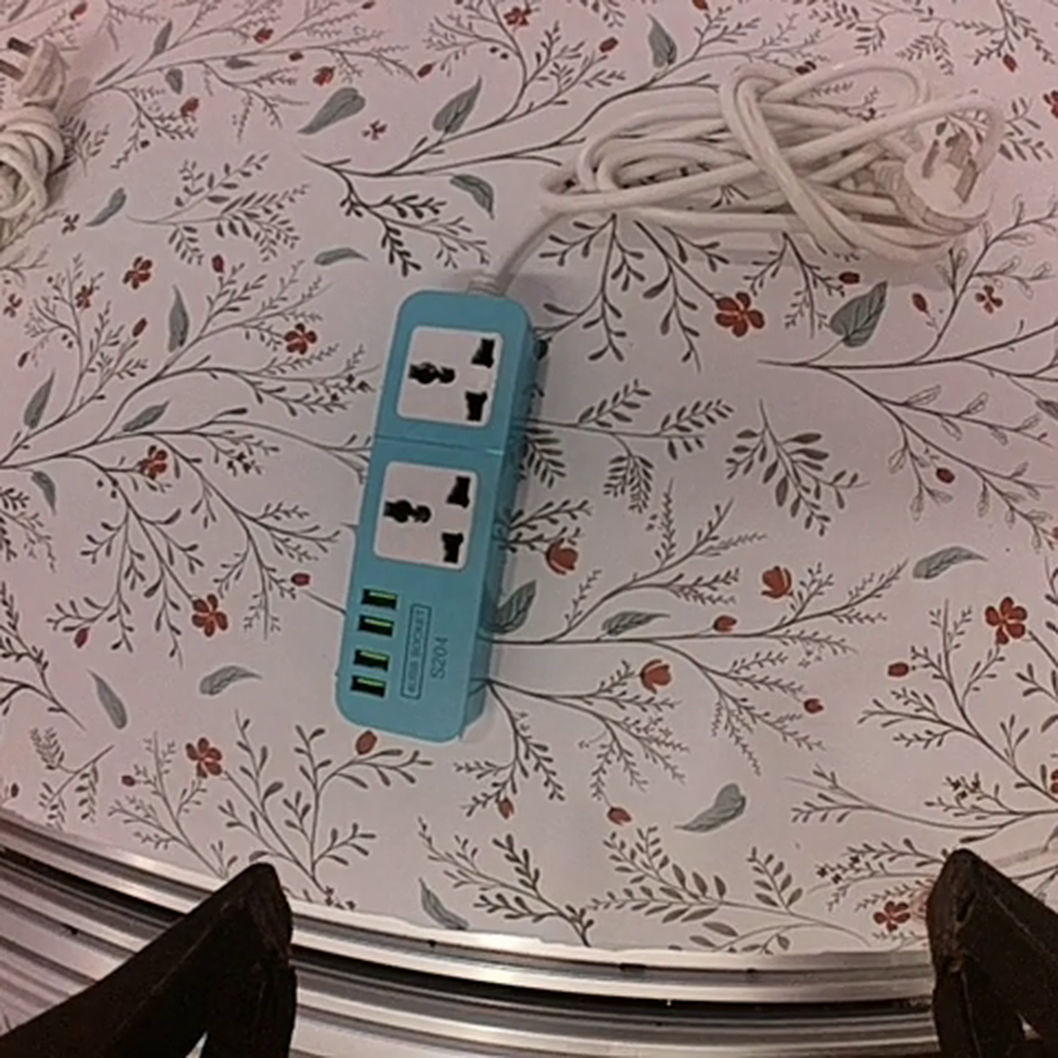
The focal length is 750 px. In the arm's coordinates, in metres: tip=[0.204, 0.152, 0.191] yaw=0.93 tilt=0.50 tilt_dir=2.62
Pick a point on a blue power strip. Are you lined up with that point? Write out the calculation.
Blue power strip: pixel (428, 560)
Going straight down, the gripper lands at: (638, 699)
Offset right in the picture ≈ -0.069 m
Offset up in the picture ≈ 0.053 m
Picture right, in the arm's axes = (cos(yaw), sin(yaw)) = (cos(0.93), sin(0.93)) = (0.598, 0.802)
Picture up, in the arm's axes = (-sin(yaw), cos(yaw)) = (-0.802, 0.598)
Move = offset right · picture right + offset up · picture up = -0.069 · (0.598, 0.802) + 0.053 · (-0.802, 0.598) = (-0.084, -0.024) m
Goal = tip + move = (0.204, 0.152) + (-0.084, -0.024) = (0.120, 0.128) m
Distance to move = √((-0.084)² + (-0.024)²) = 0.087 m
Lined up (within 0.02 m)? 0.087 ≥ 0.02, so no
